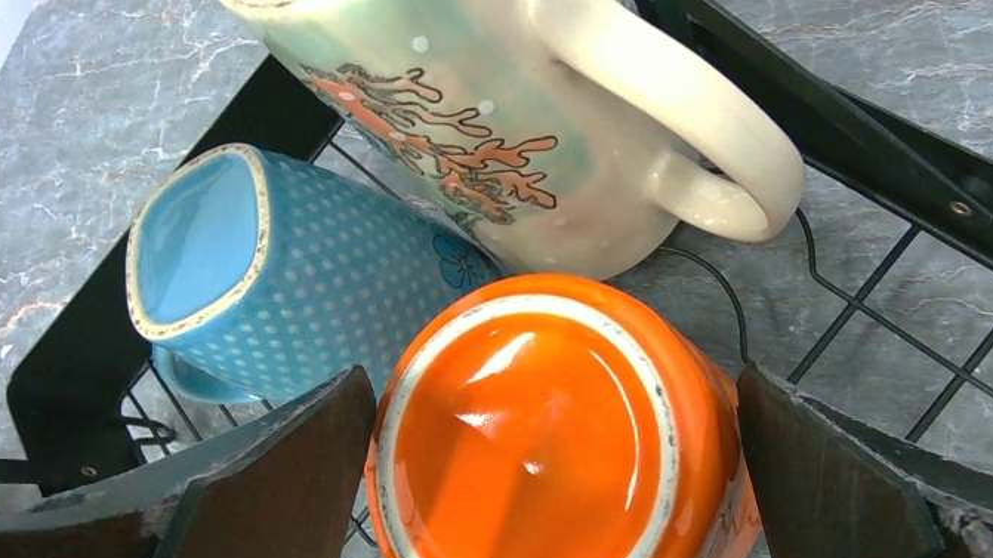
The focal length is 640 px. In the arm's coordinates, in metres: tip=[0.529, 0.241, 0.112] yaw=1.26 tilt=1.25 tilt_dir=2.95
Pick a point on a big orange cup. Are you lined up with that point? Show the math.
Big orange cup: pixel (561, 501)
Where the gripper would land if lowered straight down: (553, 381)
Error right in the picture ≈ 0.007 m
Error up in the picture ≈ -0.028 m
Picture right, in the arm's axes = (cos(yaw), sin(yaw)) = (cos(1.26), sin(1.26)) = (0.306, 0.952)
Picture up, in the arm's axes = (-sin(yaw), cos(yaw)) = (-0.952, 0.306)
Move = error right · picture right + error up · picture up = 0.007 · (0.306, 0.952) + (-0.028) · (-0.952, 0.306) = (0.029, -0.002) m
Target = tip + move = (0.529, 0.241) + (0.029, -0.002) = (0.558, 0.239) m
Distance to move = √(0.029² + (-0.002)²) = 0.029 m
Lined up (within 0.02 m)? 0.029 ≥ 0.02, so no
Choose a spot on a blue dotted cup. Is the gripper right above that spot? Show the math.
Blue dotted cup: pixel (290, 271)
Where the gripper would land if lowered straight down: (553, 381)
Error right in the picture ≈ -0.060 m
Error up in the picture ≈ 0.026 m
Picture right, in the arm's axes = (cos(yaw), sin(yaw)) = (cos(1.26), sin(1.26)) = (0.306, 0.952)
Picture up, in the arm's axes = (-sin(yaw), cos(yaw)) = (-0.952, 0.306)
Move = error right · picture right + error up · picture up = -0.060 · (0.306, 0.952) + 0.026 · (-0.952, 0.306) = (-0.043, -0.049) m
Target = tip + move = (0.529, 0.241) + (-0.043, -0.049) = (0.486, 0.192) m
Distance to move = √((-0.043)² + (-0.049)²) = 0.065 m
Lined up (within 0.02 m)? 0.065 ≥ 0.02, so no
